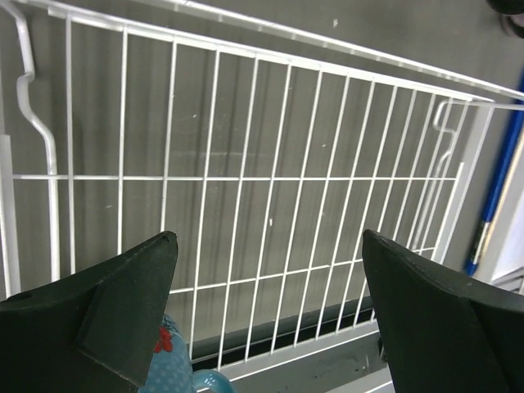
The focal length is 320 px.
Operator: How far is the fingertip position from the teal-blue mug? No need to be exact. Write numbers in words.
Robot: Ten centimetres.
